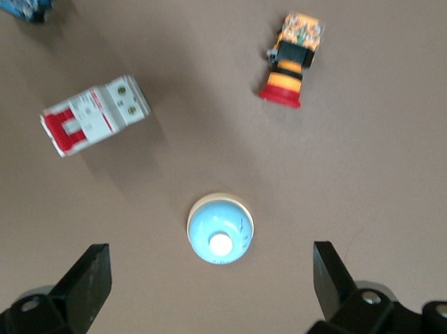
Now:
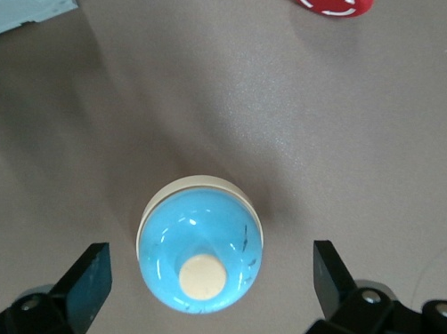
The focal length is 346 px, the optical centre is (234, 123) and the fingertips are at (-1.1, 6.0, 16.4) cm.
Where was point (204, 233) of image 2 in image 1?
[220, 223]
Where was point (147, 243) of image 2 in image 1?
[193, 229]
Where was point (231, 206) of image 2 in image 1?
[234, 209]
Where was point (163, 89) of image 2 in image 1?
[197, 149]
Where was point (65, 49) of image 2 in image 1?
[146, 133]
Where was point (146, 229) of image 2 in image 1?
[192, 222]
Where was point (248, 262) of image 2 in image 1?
[244, 237]
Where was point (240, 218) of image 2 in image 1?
[239, 215]
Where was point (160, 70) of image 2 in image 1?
[195, 139]
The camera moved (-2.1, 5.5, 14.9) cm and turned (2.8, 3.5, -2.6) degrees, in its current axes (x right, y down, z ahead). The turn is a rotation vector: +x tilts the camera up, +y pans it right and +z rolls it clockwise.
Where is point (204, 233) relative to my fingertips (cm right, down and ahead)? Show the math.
Match in image 1: (220, 223)
Lens distortion: small, but the point shifts too little to triangulate reliably
Depth ≈ 14.7 cm
Right of the camera = (x - centre x) · depth / focal length = (204 - 234) · 14.7 / 346 = -1.3 cm
Down from the camera = (y - centre y) · depth / focal length = (233 - 123) · 14.7 / 346 = 4.7 cm
From the fingertips = (right, down, depth) - fingertips = (-1.3, 4.7, 14.7) - (-1.1, 6.0, 16.4) = (-0.2, -1.3, -1.7) cm
Between the fingers? maybe
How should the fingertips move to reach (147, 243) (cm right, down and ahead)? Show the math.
Match in image 1: (193, 229)
Lens distortion: small, but the point shifts too little to triangulate reliably
Depth ≈ 15.0 cm
Right of the camera = (x - centre x) · depth / focal length = (147 - 234) · 15.0 / 346 = -3.8 cm
Down from the camera = (y - centre y) · depth / focal length = (243 - 123) · 15.0 / 346 = 5.2 cm
From the fingertips = (right, down, depth) - fingertips = (-3.8, 5.2, 15.0) - (-1.1, 6.0, 16.4) = (-2.7, -0.8, -1.4) cm
Between the fingers? maybe
